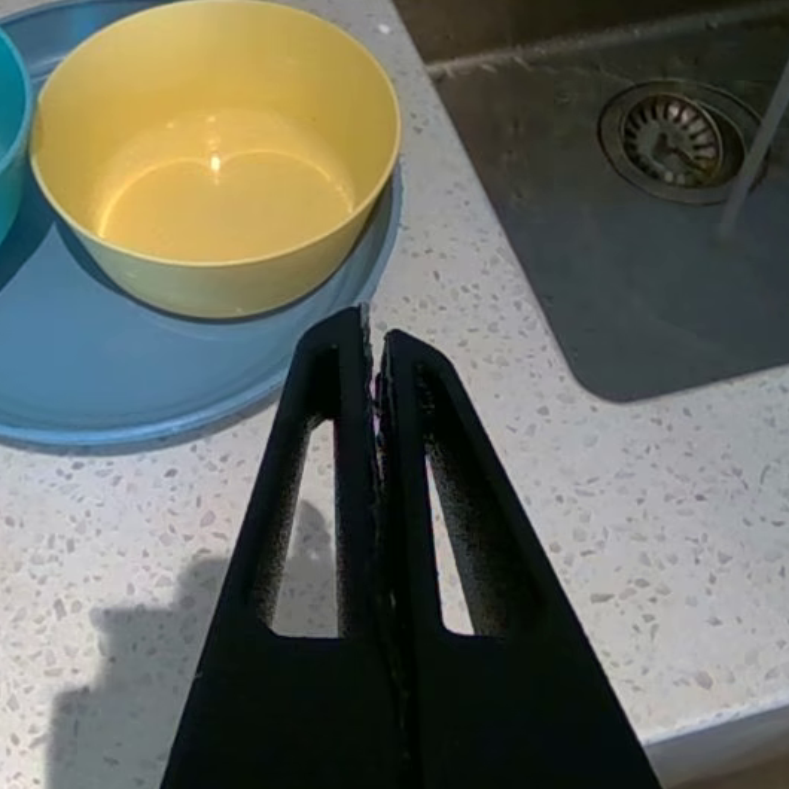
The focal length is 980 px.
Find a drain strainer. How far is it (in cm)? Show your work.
Position in the image: (675, 122)
Edges: (601, 114), (740, 160)
Apparent size = √((740 − 601)² + (160 − 114)²) = 146 px
Physical size ≈ 9.5 cm
Depth = focal length × physical size ÷ apparent size = 980 × 9.5 ÷ 146 = 63.8 cm
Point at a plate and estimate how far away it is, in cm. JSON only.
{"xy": [52, 365], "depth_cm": 32.0}
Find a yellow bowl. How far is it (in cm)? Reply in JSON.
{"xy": [218, 107], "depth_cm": 36.2}
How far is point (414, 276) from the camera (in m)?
0.346
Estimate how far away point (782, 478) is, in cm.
30.3
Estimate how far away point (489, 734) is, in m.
0.076
